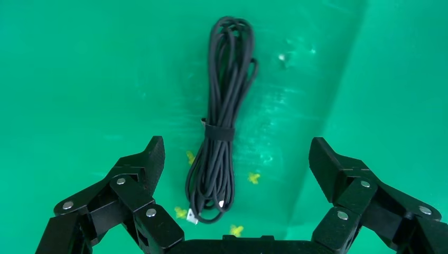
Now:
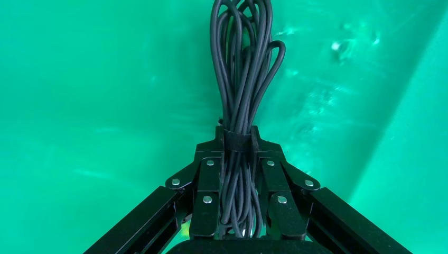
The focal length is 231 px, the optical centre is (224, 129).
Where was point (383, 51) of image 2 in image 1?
[319, 58]
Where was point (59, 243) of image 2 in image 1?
hidden
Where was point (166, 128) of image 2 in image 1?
[157, 131]
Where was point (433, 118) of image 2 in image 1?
[366, 108]
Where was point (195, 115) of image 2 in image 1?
[178, 119]
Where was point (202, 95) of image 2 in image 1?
[182, 103]
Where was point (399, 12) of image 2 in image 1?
[328, 28]
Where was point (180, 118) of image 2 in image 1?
[167, 123]
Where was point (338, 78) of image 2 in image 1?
[286, 82]
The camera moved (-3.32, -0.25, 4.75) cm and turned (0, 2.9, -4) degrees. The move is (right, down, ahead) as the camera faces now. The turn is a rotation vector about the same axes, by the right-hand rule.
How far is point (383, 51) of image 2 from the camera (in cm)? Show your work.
Same point in image 1: (319, 58)
Lens distortion: small
Corrected for the turn = (319, 58) rotated by (0, -2.9, 4) degrees = (310, 66)
Disparity in x = 310 - 383 = -73 px
Pixels from centre = 310 - 224 = 86 px
Depth = (focal length · move right - pixels from centre · move ahead) / disparity = (231 · (-3.32) - 86 · 4.75) / (-73) = (-766.92 - 408.5) / (-73) = -1175.42 / (-73) = 16.1 cm
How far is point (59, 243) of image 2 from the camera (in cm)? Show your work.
Same point in image 1: hidden, so can't triangulate
Depth ≈ 20.4 cm
